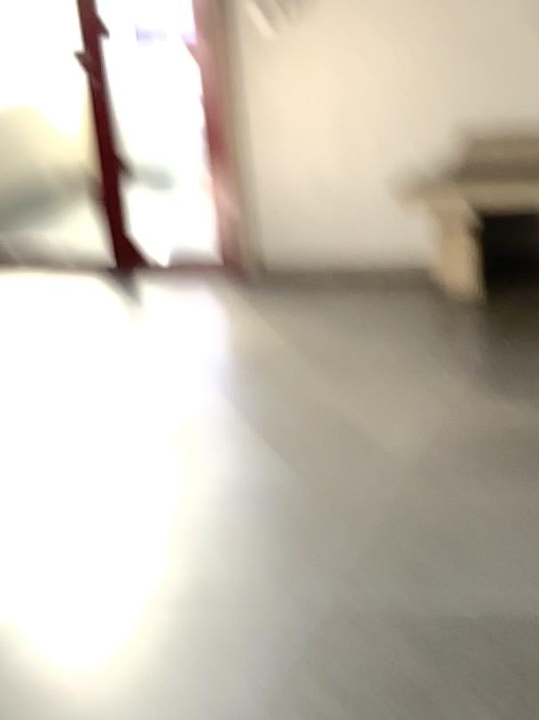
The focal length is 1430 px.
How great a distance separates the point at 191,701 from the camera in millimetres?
2981

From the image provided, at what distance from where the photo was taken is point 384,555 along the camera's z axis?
359cm

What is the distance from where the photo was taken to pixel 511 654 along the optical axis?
3.01 meters

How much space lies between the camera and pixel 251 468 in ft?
14.2

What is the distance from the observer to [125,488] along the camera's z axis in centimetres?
427

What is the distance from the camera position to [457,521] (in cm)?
375
